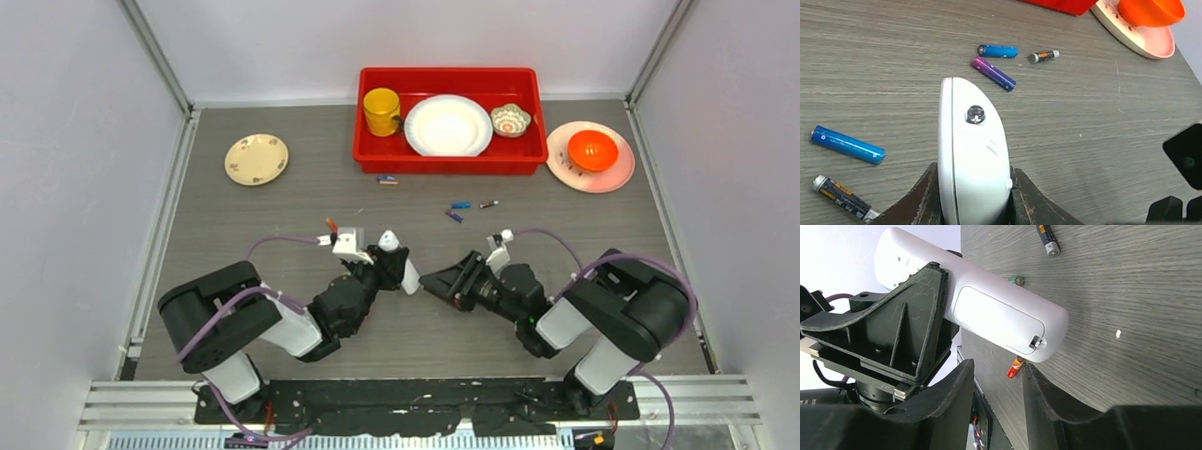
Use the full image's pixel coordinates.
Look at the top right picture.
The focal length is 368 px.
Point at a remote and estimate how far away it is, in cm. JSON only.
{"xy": [975, 177], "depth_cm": 9.7}
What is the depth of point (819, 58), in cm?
24.4
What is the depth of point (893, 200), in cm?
22.2
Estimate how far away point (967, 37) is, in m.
0.34
